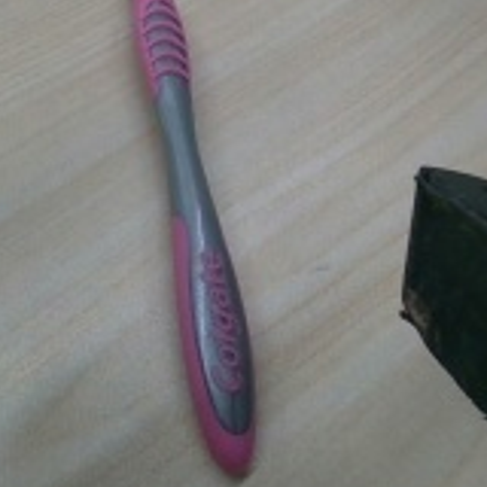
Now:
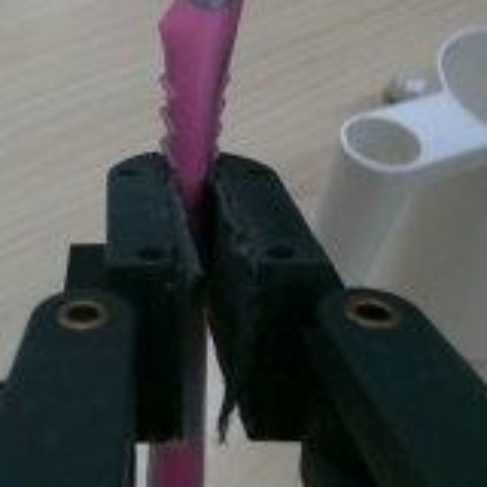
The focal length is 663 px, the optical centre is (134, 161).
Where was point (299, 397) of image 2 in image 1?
on the gripper
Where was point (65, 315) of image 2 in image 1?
on the gripper
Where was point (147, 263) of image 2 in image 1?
on the gripper
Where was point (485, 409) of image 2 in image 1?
on the gripper
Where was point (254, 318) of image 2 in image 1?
on the gripper
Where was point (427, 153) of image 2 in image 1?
out of view
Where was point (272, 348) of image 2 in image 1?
on the gripper
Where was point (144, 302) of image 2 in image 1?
on the gripper
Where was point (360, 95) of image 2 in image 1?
out of view
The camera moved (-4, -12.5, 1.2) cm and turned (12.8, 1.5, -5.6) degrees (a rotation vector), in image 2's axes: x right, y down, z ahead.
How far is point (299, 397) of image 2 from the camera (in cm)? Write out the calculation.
Match in image 1: it moves with the camera, so can't triangulate
Estimated depth ≈ 7.8 cm
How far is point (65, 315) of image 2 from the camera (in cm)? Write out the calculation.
Match in image 1: it moves with the camera, so can't triangulate
Estimated depth ≈ 7.0 cm
